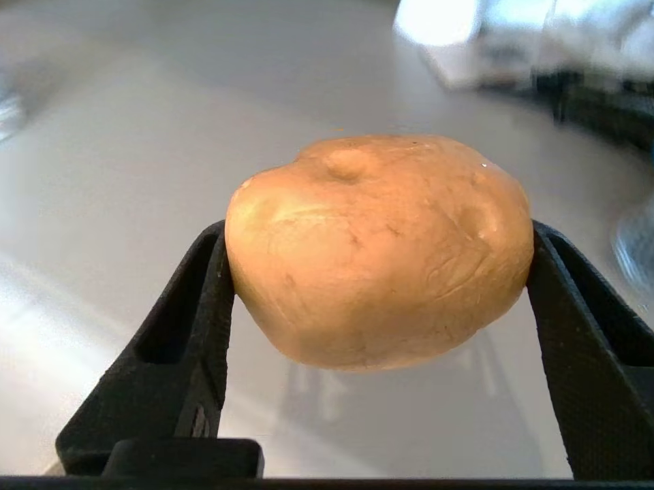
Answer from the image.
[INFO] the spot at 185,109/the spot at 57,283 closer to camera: the spot at 57,283
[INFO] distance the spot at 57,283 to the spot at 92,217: 5.2 centimetres
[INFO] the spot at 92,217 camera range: 28.3 centimetres
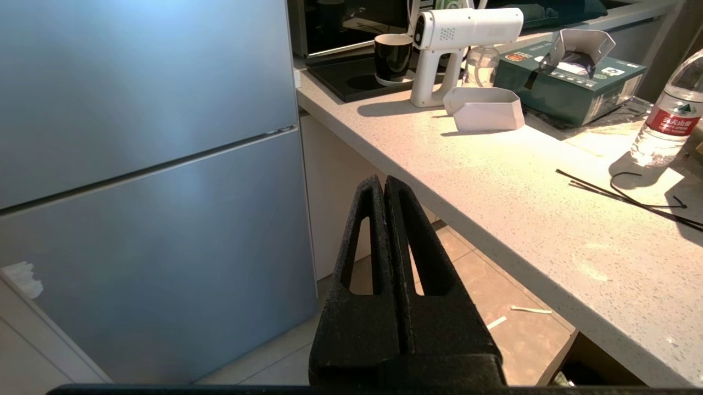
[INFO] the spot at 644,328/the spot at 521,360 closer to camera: the spot at 644,328
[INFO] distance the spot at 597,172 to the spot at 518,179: 14.8 centimetres
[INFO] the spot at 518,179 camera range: 58.9 centimetres
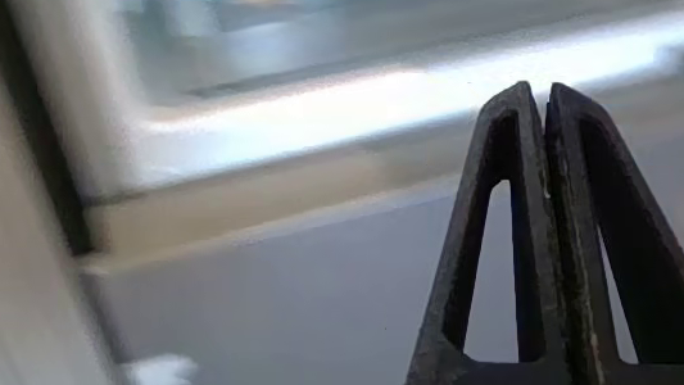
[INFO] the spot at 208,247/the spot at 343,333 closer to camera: the spot at 208,247
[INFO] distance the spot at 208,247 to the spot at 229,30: 14.5 centimetres
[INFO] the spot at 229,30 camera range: 57.1 centimetres
